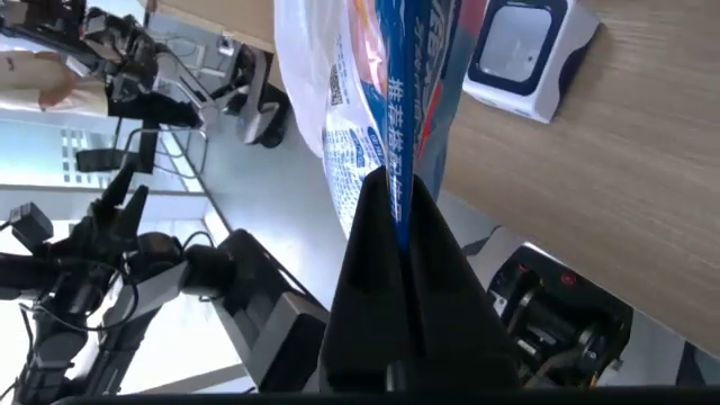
Checking: how far is point [168, 189] from my camera right now? (in meters) Round it. Just the number.
Answer:
3.0
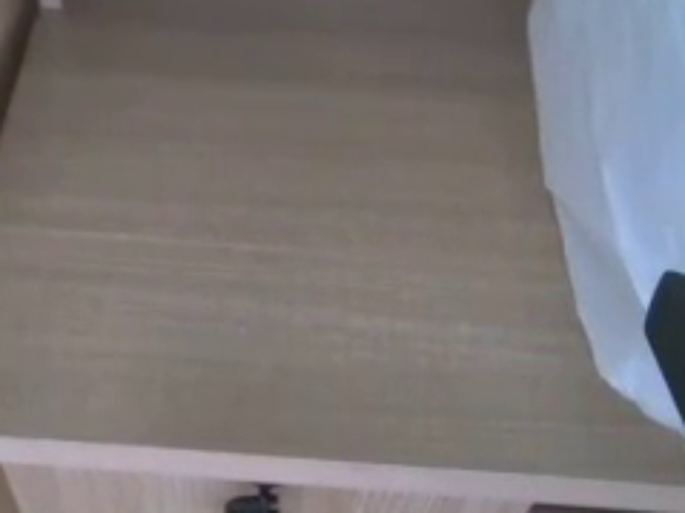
Checking: how far is point [310, 459] from my camera right now? (in meters) Round it. Just the number.
Answer:
0.4
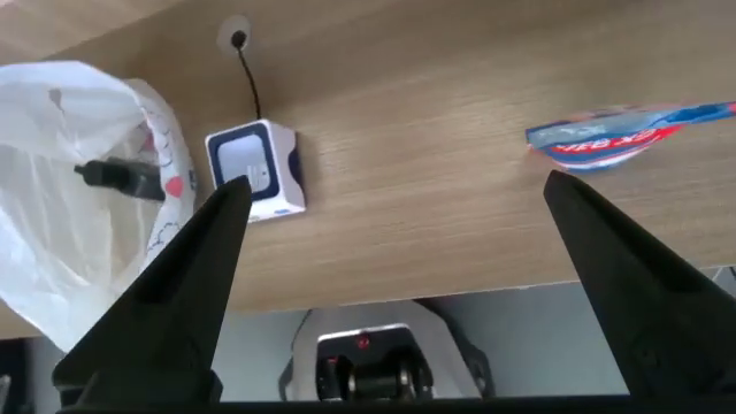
Checking: how far is point [31, 100] from my camera right now? (in meters) Round it. Just the number.
Answer:
0.4
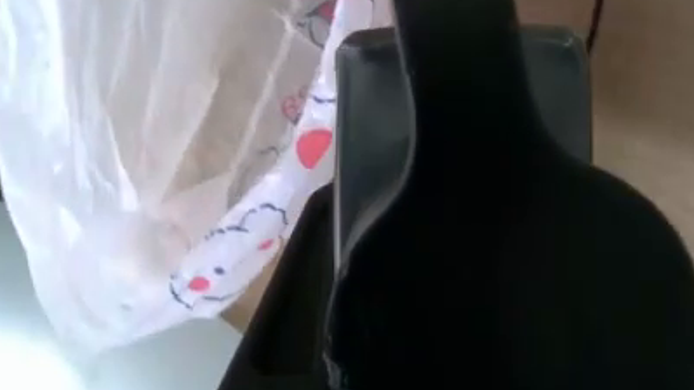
Checking: how far is point [181, 82] from my camera right now? (in meters) Round it. Just the number.
Answer:
0.5
